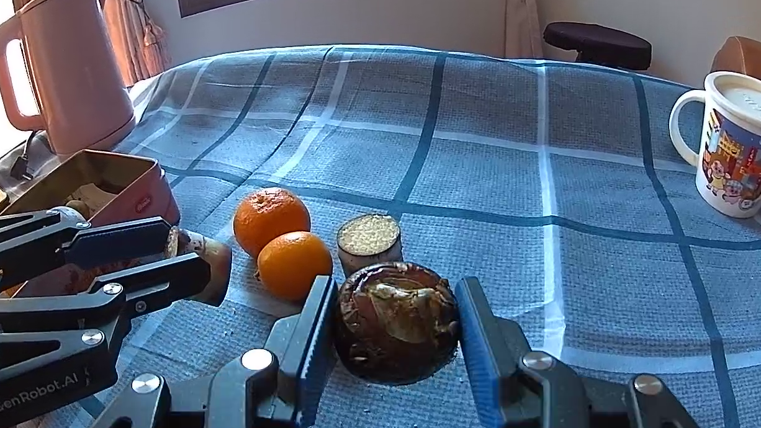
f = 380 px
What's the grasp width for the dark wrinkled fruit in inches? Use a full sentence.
The width of the dark wrinkled fruit is 1.4 inches.
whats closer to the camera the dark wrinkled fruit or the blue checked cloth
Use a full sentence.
Measured from the camera, the closer of the dark wrinkled fruit and the blue checked cloth is the dark wrinkled fruit.
